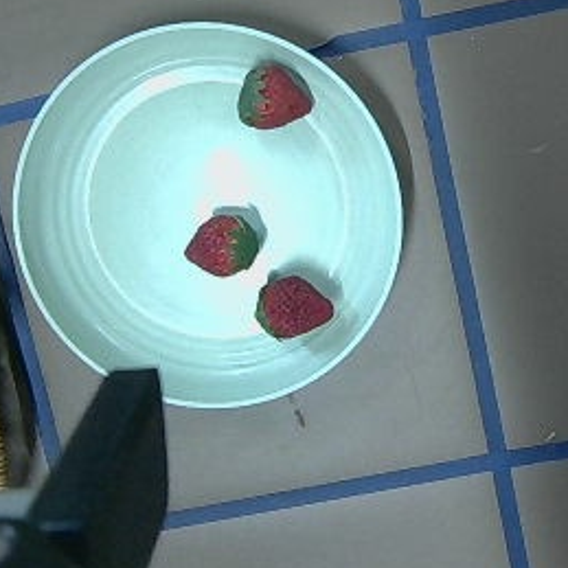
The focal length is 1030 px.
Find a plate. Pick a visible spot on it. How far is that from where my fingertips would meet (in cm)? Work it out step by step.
Where the fingertips would meet: at (470, 385), depth ≈ 15.9 cm
Plate: at (117, 209), depth ≈ 53.5 cm
Forward = object depth - fingertip depth = 53.5 - 15.9 = 37.6 cm
Right of the fingertips ≈ -15.7 cm
Down from the fingertips ≈ -0.1 cm
Distance = √(forward² + right² + down²) = √(37.6² + (-15.7)² + (-0.1)²) = 40.7 cm
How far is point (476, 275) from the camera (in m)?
0.540
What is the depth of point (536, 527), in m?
0.558
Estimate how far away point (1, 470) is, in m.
0.525
